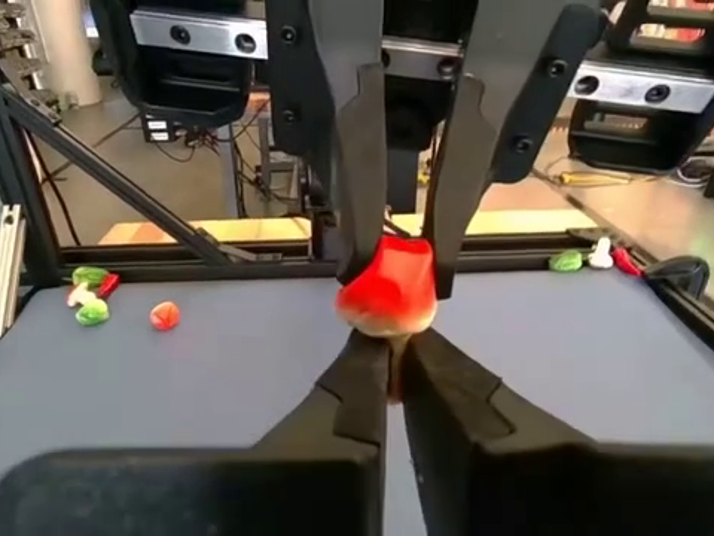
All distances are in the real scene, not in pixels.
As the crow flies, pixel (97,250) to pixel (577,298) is 0.598 metres.
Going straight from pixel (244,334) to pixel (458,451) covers 0.451 metres.
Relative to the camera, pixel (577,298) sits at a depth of 0.555 metres.
